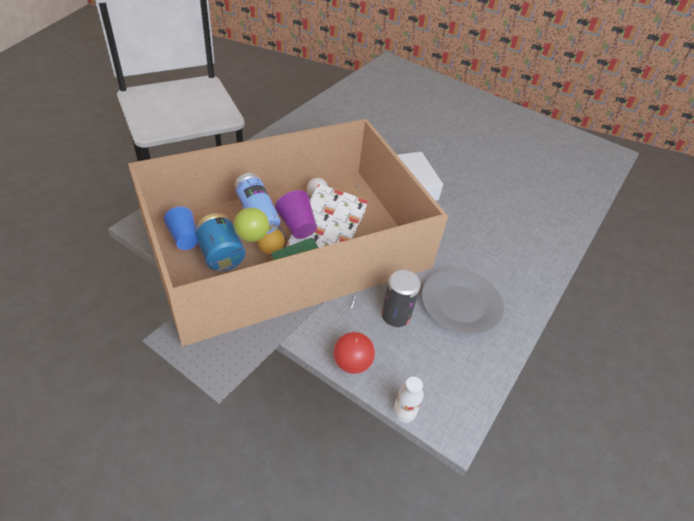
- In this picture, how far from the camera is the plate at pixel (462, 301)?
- About 1.21 metres
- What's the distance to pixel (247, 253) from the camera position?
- About 1.26 metres
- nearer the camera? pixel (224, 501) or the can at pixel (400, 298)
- The can at pixel (400, 298)
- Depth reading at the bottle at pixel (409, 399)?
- About 0.95 metres
